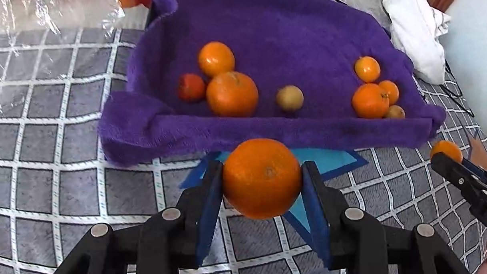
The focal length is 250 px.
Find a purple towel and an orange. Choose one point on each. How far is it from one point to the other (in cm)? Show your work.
Purple towel: pixel (286, 36), depth ≈ 29.3 cm
Orange: pixel (262, 173), depth ≈ 10.4 cm
Gap across the image ≈ 11.8 cm
Depth gap = 29.3 - 10.4 = 18.9 cm
Total distance = sqrt(gap across the image^2 + depth gap^2) = sqrt(11.8^2 + 18.9^2) = 22.3 cm
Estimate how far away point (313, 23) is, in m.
0.333
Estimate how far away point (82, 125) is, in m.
0.152
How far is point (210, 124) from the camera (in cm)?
15.7
